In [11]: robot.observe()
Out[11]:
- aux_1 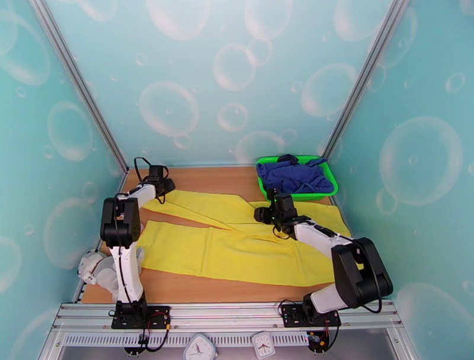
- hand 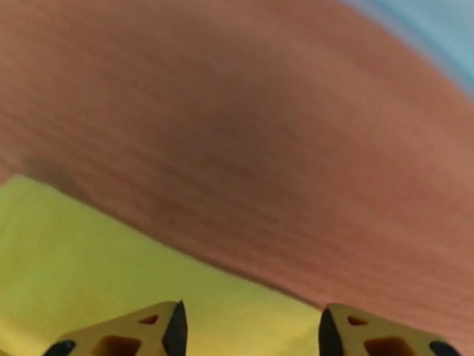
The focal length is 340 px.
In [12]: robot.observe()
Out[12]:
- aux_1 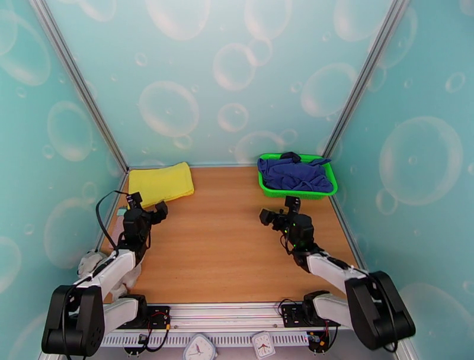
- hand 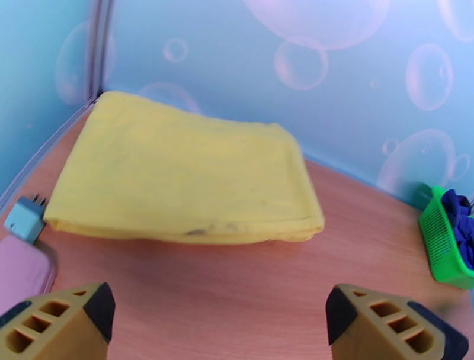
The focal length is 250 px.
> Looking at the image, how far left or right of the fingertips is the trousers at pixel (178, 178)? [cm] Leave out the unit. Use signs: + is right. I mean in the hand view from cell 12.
-5.7
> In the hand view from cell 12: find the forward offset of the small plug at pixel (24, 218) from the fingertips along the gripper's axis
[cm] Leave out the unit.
10.4
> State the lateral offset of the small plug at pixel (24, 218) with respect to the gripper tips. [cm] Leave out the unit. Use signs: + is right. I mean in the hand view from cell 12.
-22.2
